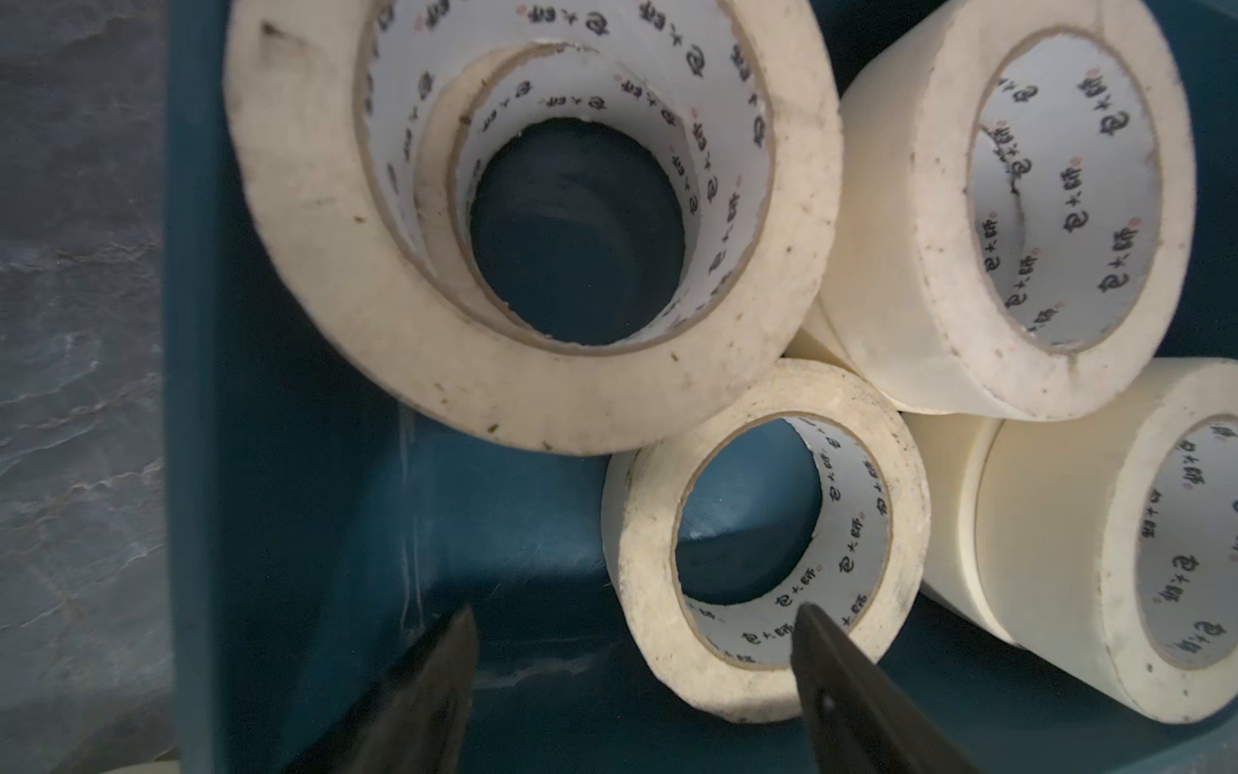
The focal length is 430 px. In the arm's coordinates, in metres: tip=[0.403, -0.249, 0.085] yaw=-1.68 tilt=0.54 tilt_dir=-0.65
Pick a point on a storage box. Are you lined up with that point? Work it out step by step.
Storage box: at (282, 470)
Where the gripper would land: (574, 523)
Offset right in the picture ≈ -0.070 m
Offset up in the picture ≈ 0.034 m
Picture right, in the arm's axes = (cos(yaw), sin(yaw)) = (cos(-1.68), sin(-1.68)) = (-0.109, -0.994)
Picture up, in the arm's axes = (-sin(yaw), cos(yaw)) = (0.994, -0.109)
Move = offset right * picture right + offset up * picture up = -0.070 * (-0.109, -0.994) + 0.034 * (0.994, -0.109) = (0.041, 0.066) m
New position = tip + move = (0.403, -0.249) + (0.041, 0.066) = (0.444, -0.183) m
Length of the move = sqrt(0.041^2 + 0.066^2) = 0.078 m
Lined up (within 0.02 m)? 0.078 >= 0.02, so no
